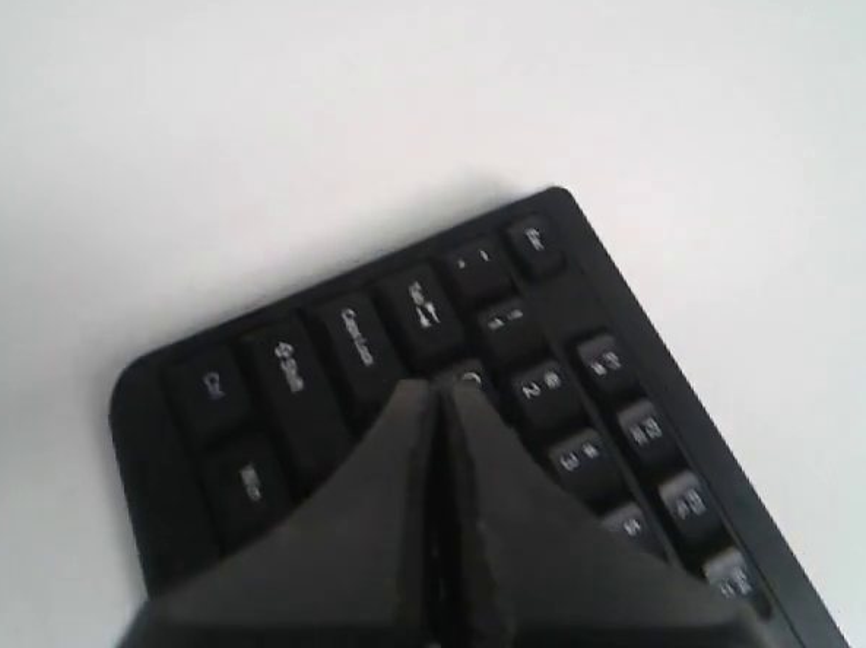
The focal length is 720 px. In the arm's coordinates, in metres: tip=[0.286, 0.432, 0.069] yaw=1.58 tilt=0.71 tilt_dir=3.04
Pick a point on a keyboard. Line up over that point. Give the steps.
Keyboard: pixel (240, 415)
Where the gripper would land: (399, 490)
Error right in the picture ≈ -0.041 m
Error up in the picture ≈ 0.015 m
Picture right, in the arm's axes = (cos(yaw), sin(yaw)) = (cos(1.58), sin(1.58)) = (-0.009, 1.000)
Picture up, in the arm's axes = (-sin(yaw), cos(yaw)) = (-1.000, -0.009)
Move = error right * picture right + error up * picture up = -0.041 * (-0.009, 1.000) + 0.015 * (-1.000, -0.009) = (-0.015, -0.041) m
New position = tip + move = (0.286, 0.432) + (-0.015, -0.041) = (0.271, 0.391) m
Length of the move = sqrt((-0.015)^2 + (-0.041)^2) = 0.044 m
Lined up before the move (within 0.02 m)? 0.044 >= 0.02, so no
